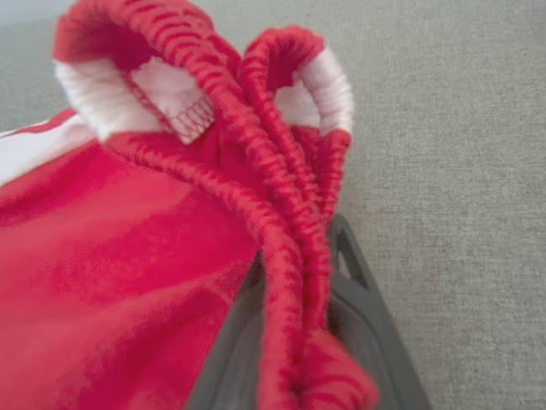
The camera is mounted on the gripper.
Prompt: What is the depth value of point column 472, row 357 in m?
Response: 0.111

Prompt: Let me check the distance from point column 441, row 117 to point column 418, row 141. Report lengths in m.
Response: 0.016

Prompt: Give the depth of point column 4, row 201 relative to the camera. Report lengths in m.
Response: 0.164

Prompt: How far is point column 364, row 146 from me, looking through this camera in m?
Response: 0.158

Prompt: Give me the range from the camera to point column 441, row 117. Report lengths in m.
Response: 0.158

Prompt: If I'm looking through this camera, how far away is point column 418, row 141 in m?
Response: 0.154

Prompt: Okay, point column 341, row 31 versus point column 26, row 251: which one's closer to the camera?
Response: point column 26, row 251

